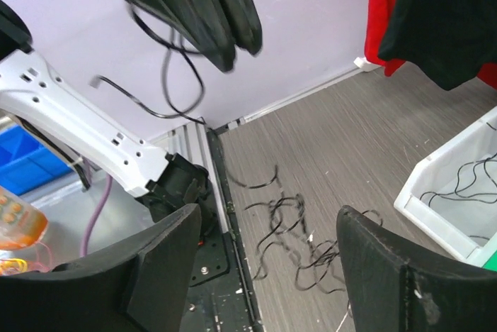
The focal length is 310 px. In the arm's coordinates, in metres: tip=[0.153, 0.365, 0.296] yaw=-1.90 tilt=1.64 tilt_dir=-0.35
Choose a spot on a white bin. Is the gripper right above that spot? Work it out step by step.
White bin: pixel (456, 234)
Where the gripper would land: below the image
Gap right in the image: about 0.154 m
Gap up in the image: about 0.097 m
Image right, in the arm's axes = (cos(yaw), sin(yaw)) = (cos(-1.90), sin(-1.90)) = (-0.323, -0.946)
Image up, in the arm's axes = (-sin(yaw), cos(yaw)) = (0.946, -0.323)
Move = gap right * image right + gap up * image up = 0.154 * (-0.323, -0.946) + 0.097 * (0.946, -0.323) = (0.042, -0.177) m
New position = tip + move = (0.153, 0.365) + (0.042, -0.177) = (0.195, 0.188) m
Length of the move = sqrt(0.042^2 + (-0.177)^2) = 0.182 m
Lined up (within 0.02 m)? 0.182 >= 0.02, so no
